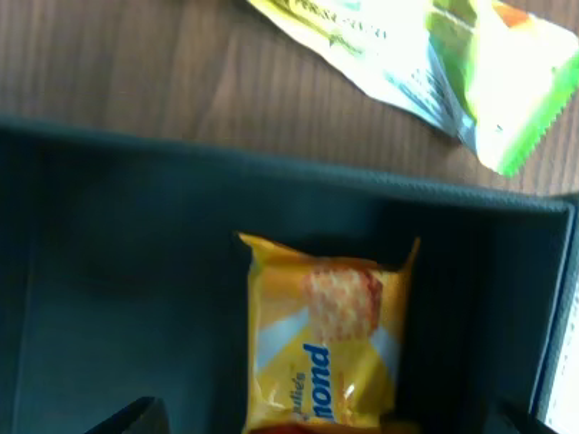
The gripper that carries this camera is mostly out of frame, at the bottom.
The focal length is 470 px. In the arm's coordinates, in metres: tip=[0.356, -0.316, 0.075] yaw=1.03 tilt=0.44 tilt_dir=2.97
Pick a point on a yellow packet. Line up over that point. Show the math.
Yellow packet: pixel (327, 301)
Where the gripper would land: (348, 356)
Error right in the image ~ -0.006 m
Error up in the image ~ 0.018 m
Image right, in the arm's axes = (cos(yaw), sin(yaw)) = (cos(1.03), sin(1.03)) = (0.515, 0.857)
Image up, in the arm's axes = (-sin(yaw), cos(yaw)) = (-0.857, 0.515)
Move = error right * image right + error up * image up = -0.006 * (0.515, 0.857) + 0.018 * (-0.857, 0.515) = (-0.019, 0.004) m
Goal = tip + move = (0.356, -0.316) + (-0.019, 0.004) = (0.337, -0.312) m
Distance to move = sqrt((-0.019)**2 + 0.004**2) = 0.019 m
Lined up before moving (within 0.02 m)? 0.019 < 0.02, so yes
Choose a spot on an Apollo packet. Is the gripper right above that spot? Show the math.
Apollo packet: pixel (467, 62)
Where the gripper would land: (348, 356)
Error right in the image ~ 0.035 m
Error up in the image ~ 0.091 m
Image right, in the arm's axes = (cos(yaw), sin(yaw)) = (cos(1.03), sin(1.03)) = (0.515, 0.857)
Image up, in the arm's axes = (-sin(yaw), cos(yaw)) = (-0.857, 0.515)
Move = error right * image right + error up * image up = 0.035 * (0.515, 0.857) + 0.091 * (-0.857, 0.515) = (-0.060, 0.077) m
Goal = tip + move = (0.356, -0.316) + (-0.060, 0.077) = (0.296, -0.239) m
Distance to move = sqrt((-0.060)**2 + 0.077**2) = 0.098 m
Lined up (within 0.02 m)? 0.098 >= 0.02, so no
